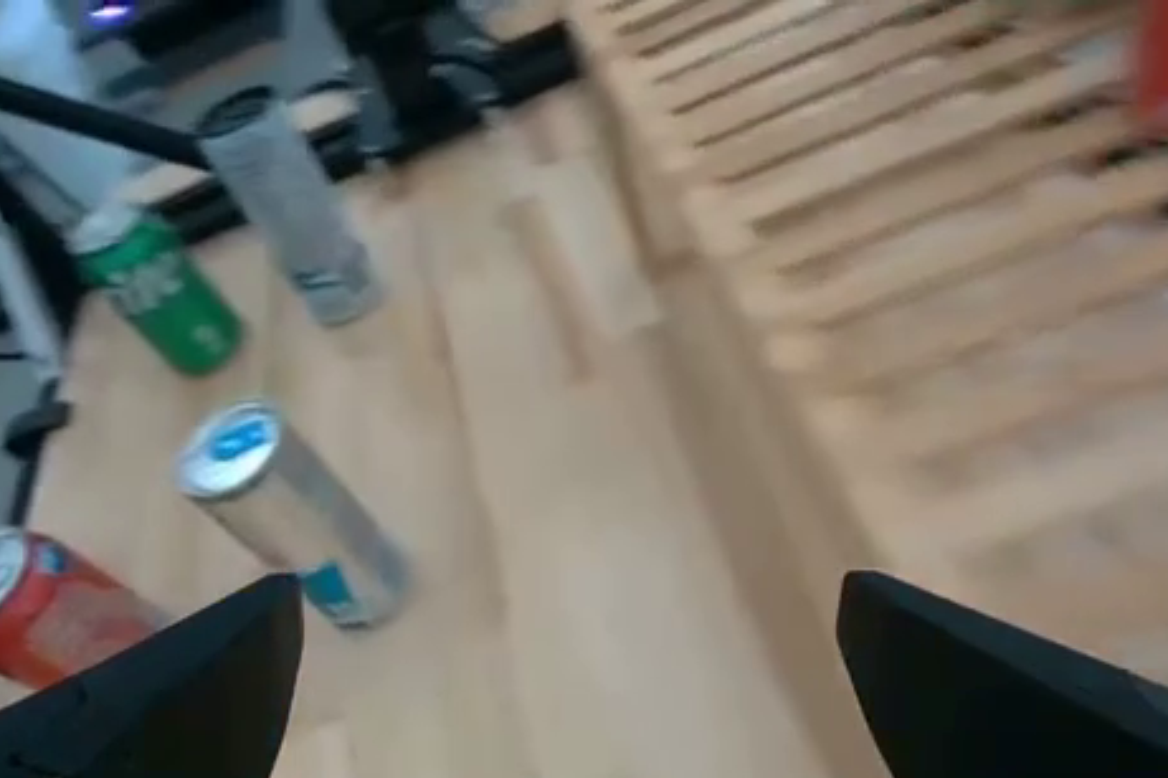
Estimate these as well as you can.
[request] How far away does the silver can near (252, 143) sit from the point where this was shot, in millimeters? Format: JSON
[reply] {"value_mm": 494}
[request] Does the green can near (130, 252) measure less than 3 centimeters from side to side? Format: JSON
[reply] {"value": false}
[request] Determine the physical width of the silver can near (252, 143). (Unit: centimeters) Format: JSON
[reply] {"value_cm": 5.6}
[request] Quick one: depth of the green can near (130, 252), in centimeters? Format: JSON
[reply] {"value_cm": 53.8}
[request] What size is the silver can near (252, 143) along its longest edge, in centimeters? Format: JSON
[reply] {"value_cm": 16.0}
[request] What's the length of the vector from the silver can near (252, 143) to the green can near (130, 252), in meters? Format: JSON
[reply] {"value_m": 0.116}
